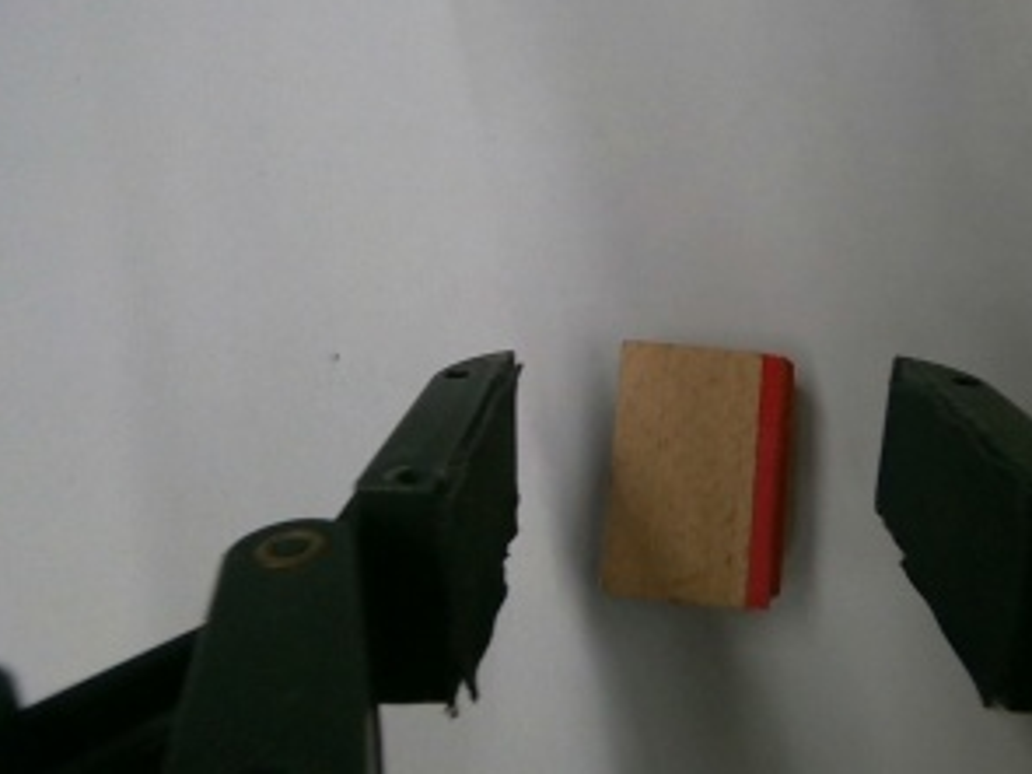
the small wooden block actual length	34mm.
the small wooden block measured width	24mm.
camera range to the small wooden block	107mm.
